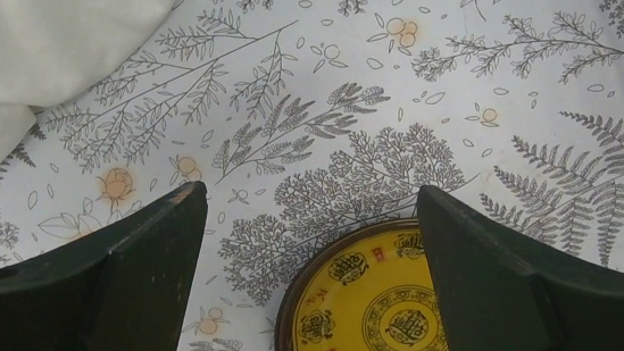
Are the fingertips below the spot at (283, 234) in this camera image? No
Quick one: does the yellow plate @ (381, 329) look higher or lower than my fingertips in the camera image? Lower
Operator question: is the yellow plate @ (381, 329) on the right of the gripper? Yes
